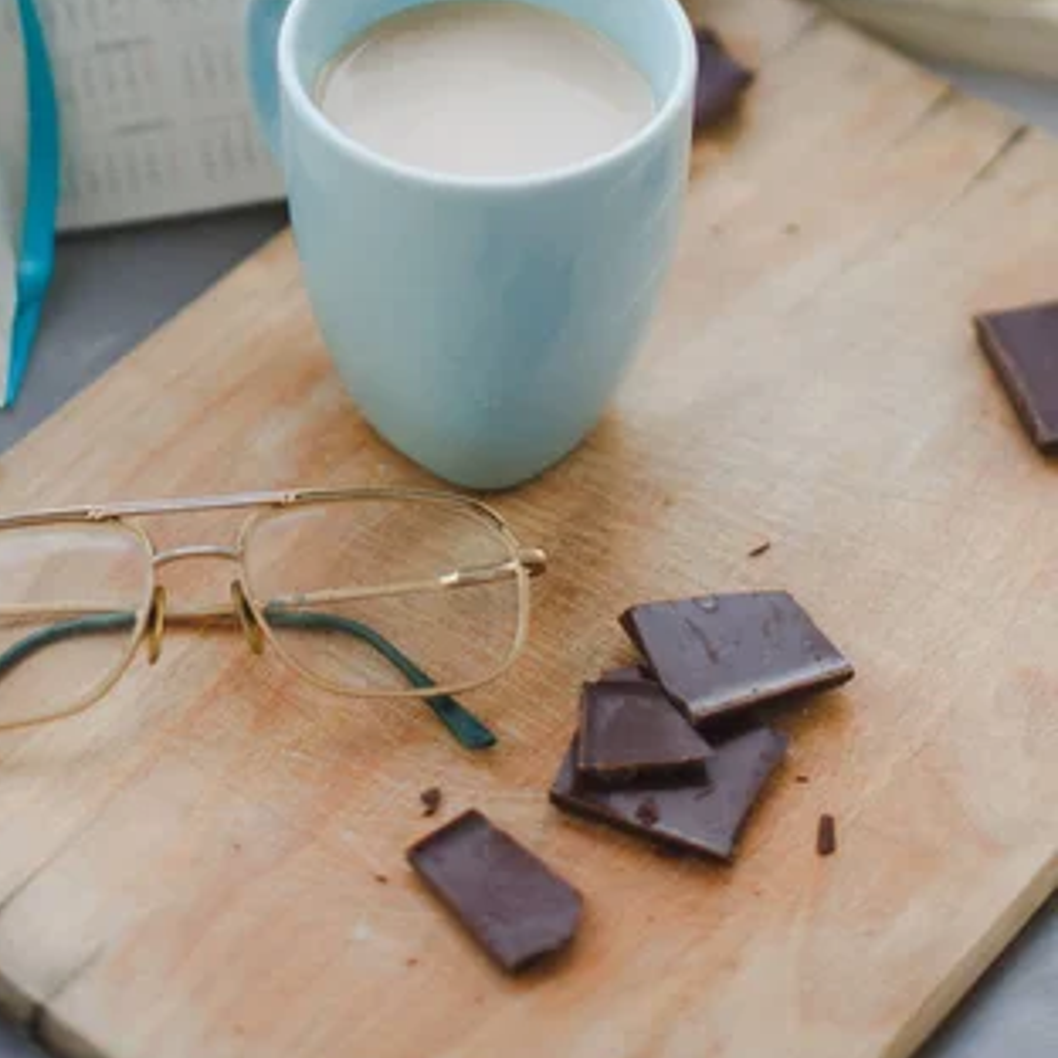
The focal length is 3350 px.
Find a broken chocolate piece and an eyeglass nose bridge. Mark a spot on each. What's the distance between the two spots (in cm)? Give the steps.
Broken chocolate piece: at (734, 652), depth ≈ 66.7 cm
Eyeglass nose bridge: at (201, 615), depth ≈ 68.4 cm
Gap across the image ≈ 10.7 cm
Depth gap = 68.4 - 66.7 = 1.7 cm
Total distance = √(gap across the image² + depth gap²) = √(10.7² + 1.7²) = 10.8 cm
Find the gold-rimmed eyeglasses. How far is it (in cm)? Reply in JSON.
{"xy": [286, 598], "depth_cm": 68.6}
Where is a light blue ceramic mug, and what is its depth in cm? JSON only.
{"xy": [473, 256], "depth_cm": 65.0}
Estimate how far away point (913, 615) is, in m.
0.684
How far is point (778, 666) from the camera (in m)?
0.665
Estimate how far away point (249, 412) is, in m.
0.728
